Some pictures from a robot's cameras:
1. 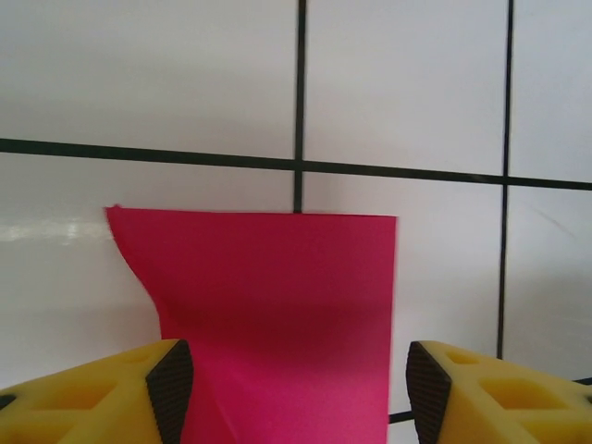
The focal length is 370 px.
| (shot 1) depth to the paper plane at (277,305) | 0.128 metres |
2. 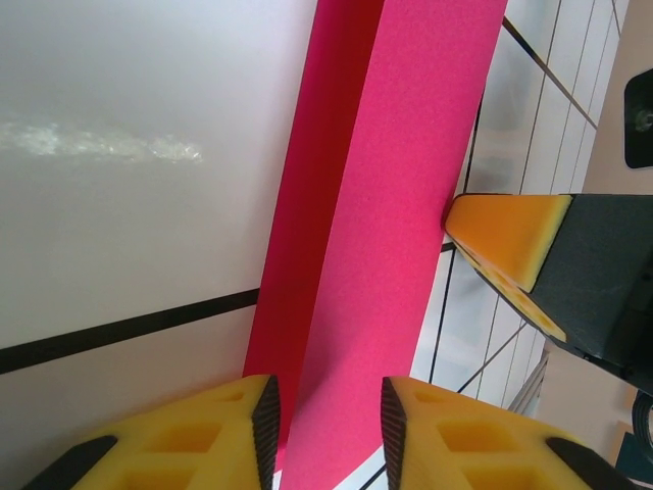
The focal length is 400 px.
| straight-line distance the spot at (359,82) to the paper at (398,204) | 0.041 metres |
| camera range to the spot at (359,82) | 0.088 metres |
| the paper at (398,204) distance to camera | 0.118 metres |
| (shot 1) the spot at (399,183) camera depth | 0.147 metres |
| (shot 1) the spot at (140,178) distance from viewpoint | 0.116 metres |
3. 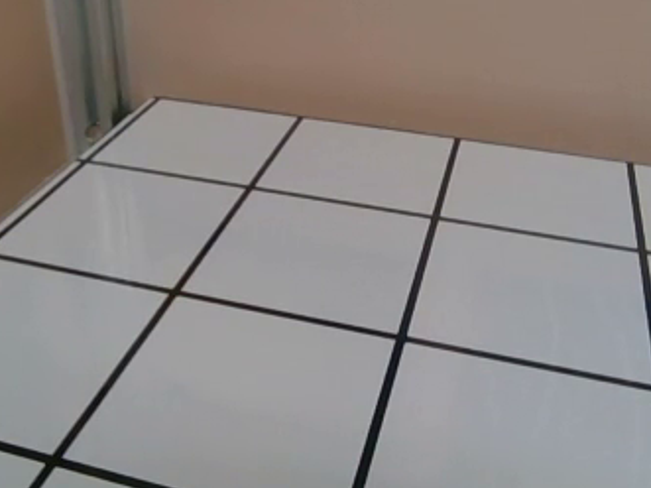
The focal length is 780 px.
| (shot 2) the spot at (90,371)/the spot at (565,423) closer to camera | The spot at (90,371) |
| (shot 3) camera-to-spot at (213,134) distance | 0.477 metres |
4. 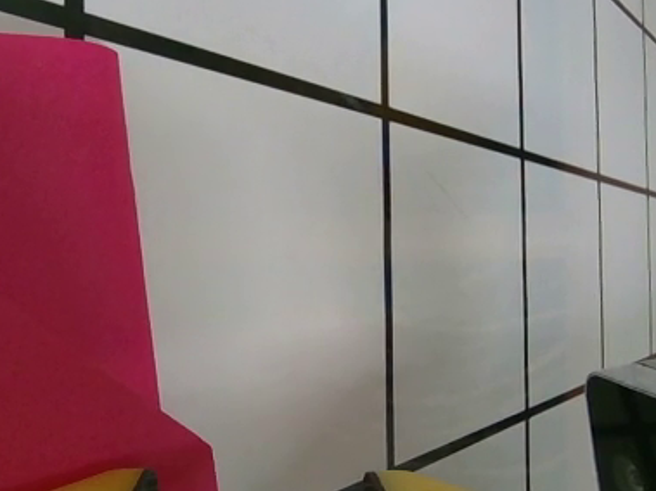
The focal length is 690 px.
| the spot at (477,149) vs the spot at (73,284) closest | The spot at (73,284) |
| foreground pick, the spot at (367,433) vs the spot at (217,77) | The spot at (217,77) |
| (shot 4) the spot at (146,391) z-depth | 0.120 metres |
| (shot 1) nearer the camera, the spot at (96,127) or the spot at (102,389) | The spot at (102,389) |
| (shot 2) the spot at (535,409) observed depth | 0.604 metres |
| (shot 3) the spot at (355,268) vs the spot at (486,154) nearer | The spot at (355,268) |
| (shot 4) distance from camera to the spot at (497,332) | 0.251 metres |
